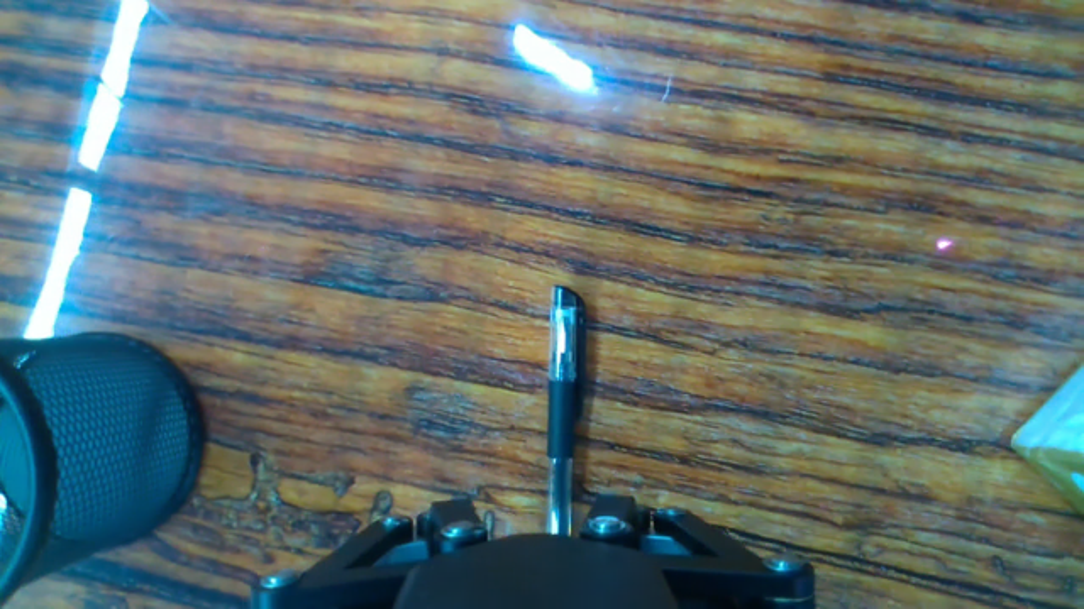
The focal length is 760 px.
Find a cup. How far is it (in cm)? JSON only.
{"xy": [85, 444], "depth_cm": 23.8}
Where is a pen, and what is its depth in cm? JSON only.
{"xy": [563, 398], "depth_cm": 28.8}
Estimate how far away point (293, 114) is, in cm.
30.5
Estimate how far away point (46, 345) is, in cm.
26.2
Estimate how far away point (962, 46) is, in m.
0.300
